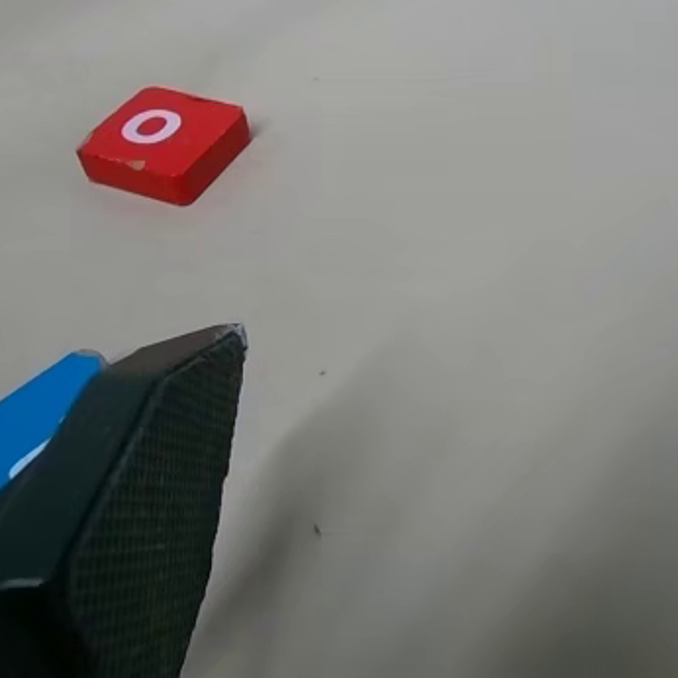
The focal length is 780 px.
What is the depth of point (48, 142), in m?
0.191
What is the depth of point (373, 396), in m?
0.132
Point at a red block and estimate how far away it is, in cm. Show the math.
Pixel: (169, 142)
Edge pixels: (96, 127), (229, 160)
Span in the image = √((229 − 96)² + (160 − 127)²) = 137 px
Actual span ≈ 3.3 cm
Depth = focal length × actual span / span in the image = 780 × 3.3 / 137 = 18.8 cm
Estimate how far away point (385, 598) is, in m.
0.108
